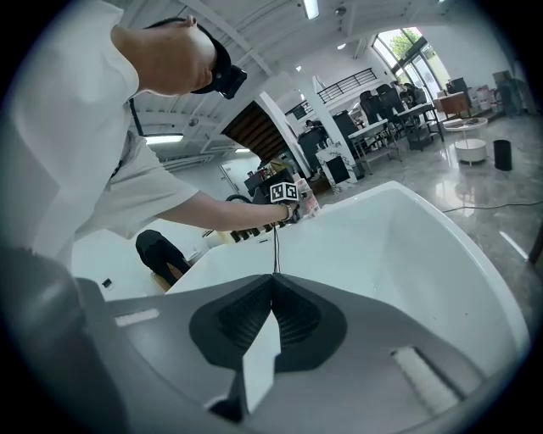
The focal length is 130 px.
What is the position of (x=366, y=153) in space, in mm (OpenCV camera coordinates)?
(1952, -1243, 2166)

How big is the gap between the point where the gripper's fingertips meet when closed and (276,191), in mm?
390

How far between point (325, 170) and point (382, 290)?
2137 mm

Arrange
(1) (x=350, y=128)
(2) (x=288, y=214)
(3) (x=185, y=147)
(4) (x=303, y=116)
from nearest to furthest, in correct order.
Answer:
(2) (x=288, y=214) < (1) (x=350, y=128) < (3) (x=185, y=147) < (4) (x=303, y=116)

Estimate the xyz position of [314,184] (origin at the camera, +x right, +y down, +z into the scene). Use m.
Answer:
(0.901, -0.624, 2.610)

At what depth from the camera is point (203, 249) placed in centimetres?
310.1

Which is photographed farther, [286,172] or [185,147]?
[185,147]

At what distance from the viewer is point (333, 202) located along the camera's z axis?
1935 millimetres

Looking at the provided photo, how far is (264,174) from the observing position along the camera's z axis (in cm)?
310.1

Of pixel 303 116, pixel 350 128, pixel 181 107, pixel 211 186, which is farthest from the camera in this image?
pixel 303 116

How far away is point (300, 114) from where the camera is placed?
6.593m

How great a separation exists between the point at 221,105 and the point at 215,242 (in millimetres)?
3293

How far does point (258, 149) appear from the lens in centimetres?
425.1

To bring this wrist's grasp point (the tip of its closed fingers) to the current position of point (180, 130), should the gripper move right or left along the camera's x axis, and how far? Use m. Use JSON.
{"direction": "left", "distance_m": 2.035}

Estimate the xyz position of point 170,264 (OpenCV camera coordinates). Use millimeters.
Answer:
(-1380, 690, 1425)

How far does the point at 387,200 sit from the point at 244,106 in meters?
3.447

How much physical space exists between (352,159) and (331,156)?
61.1 cm

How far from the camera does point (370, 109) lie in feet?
5.646

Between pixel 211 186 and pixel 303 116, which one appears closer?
pixel 211 186

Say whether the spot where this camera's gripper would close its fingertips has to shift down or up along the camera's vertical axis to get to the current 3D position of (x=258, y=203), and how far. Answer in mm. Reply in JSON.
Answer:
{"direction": "up", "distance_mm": 224}

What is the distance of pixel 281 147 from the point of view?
423.6 cm

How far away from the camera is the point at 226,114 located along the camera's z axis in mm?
2530

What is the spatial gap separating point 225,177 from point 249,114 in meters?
2.426

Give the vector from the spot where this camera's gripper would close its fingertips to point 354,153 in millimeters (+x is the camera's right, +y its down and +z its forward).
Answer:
(1769, -1337, 2219)

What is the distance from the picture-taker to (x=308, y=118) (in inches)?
251.45

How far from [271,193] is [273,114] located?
3019 millimetres
